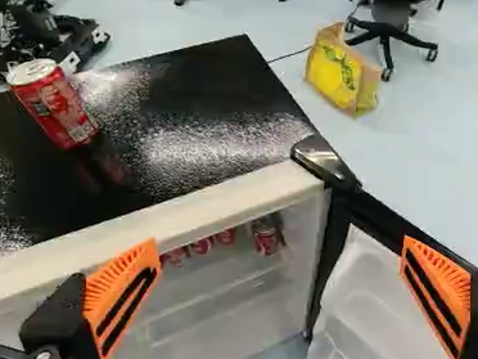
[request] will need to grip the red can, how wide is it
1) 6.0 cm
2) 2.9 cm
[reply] 1)
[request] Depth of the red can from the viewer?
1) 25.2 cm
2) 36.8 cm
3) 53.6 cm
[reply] 2)
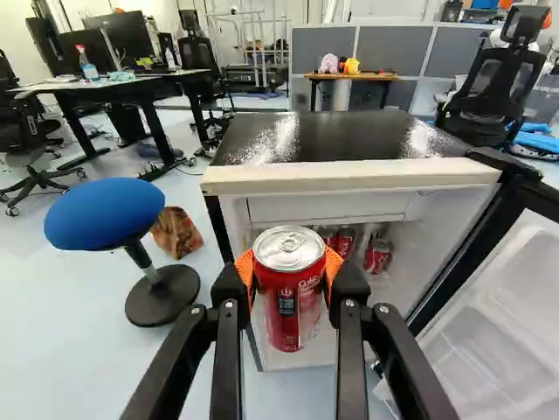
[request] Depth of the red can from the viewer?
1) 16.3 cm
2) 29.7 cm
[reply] 1)
